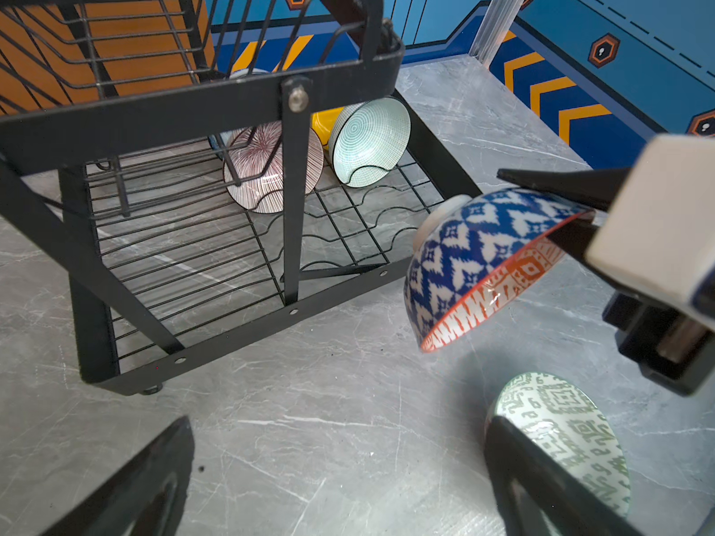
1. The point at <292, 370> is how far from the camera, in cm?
That's 30.0 centimeters.
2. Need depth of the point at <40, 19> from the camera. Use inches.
Approximately 12.4 inches.
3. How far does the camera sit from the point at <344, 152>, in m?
Looks like 0.391 meters.
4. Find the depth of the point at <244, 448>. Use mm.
It's roughly 262 millimeters from the lens.
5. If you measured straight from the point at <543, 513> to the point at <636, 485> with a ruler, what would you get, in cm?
Roughly 35.9 centimeters.
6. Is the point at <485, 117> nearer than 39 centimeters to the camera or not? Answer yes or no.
no
